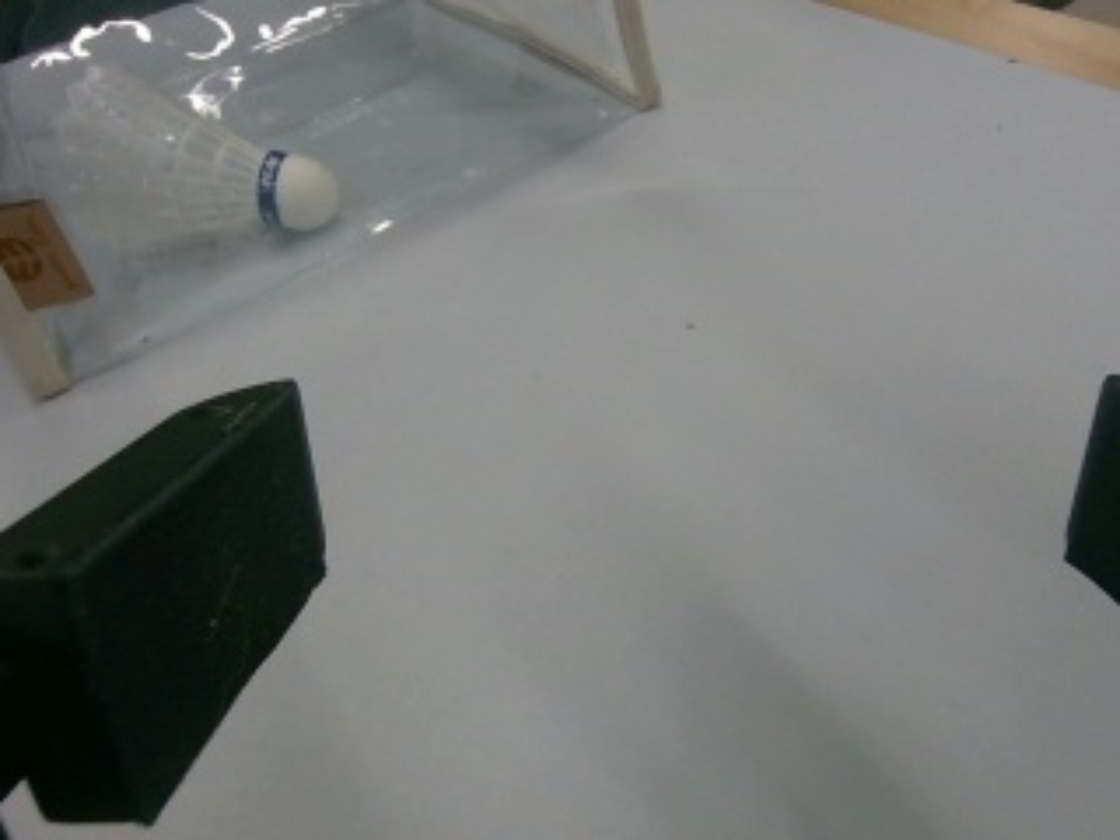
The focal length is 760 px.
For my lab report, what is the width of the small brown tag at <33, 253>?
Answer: approximately 0.7 inches
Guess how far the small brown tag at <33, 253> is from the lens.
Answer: approximately 8.5 inches
